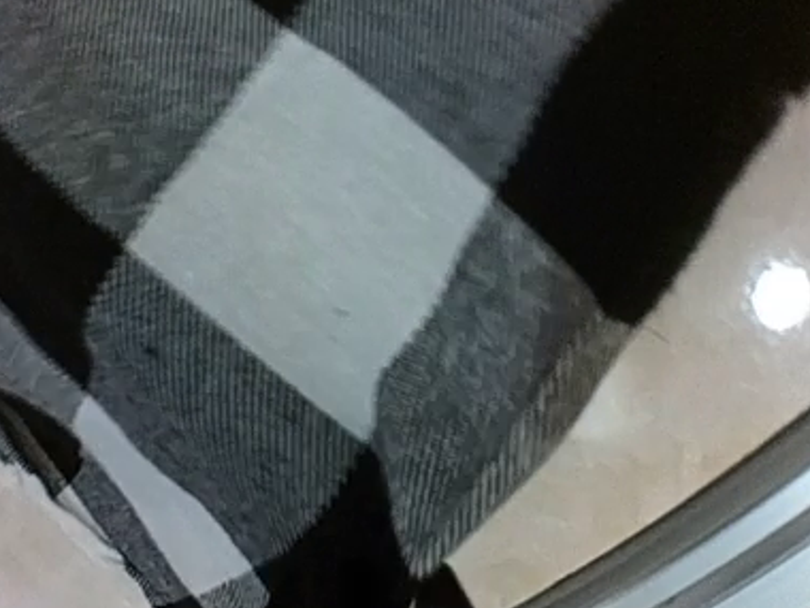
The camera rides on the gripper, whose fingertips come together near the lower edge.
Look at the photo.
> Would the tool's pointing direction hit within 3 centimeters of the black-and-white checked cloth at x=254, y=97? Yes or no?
No.
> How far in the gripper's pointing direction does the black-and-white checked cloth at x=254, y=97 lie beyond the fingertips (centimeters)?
Around 5 centimeters.
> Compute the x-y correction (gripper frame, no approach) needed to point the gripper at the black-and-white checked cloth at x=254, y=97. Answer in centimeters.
2 centimeters to the left, then 6 centimeters up.
